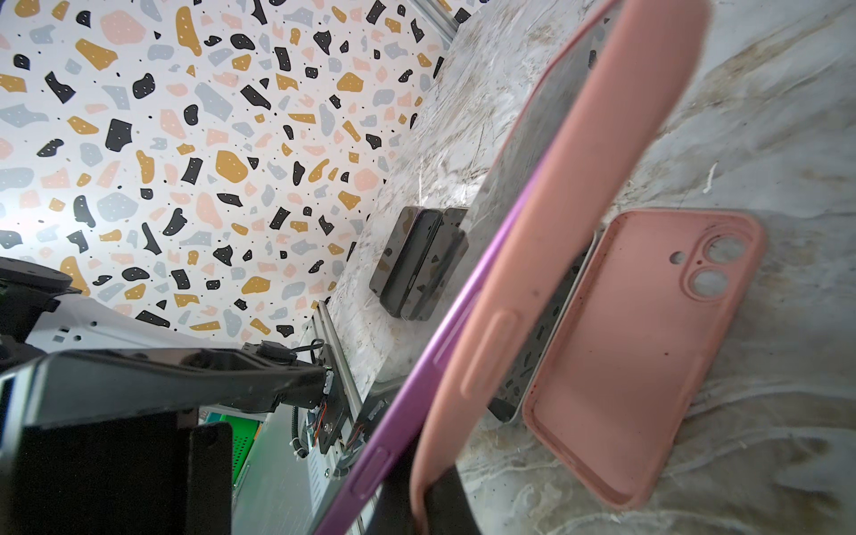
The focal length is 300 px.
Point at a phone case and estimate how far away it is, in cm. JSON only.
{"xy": [631, 351], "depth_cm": 17.0}
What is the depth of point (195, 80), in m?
0.607
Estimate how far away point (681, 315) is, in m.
0.158
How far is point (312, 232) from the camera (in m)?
0.746
